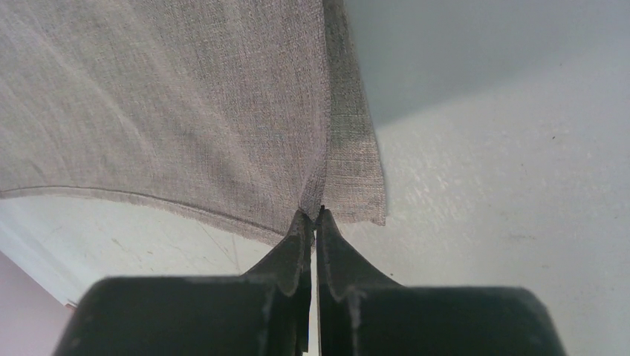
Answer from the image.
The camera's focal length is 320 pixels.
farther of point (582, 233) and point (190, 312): point (582, 233)
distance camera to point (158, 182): 258 mm
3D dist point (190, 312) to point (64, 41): 254 mm
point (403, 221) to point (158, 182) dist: 195 mm
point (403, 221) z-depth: 178 mm
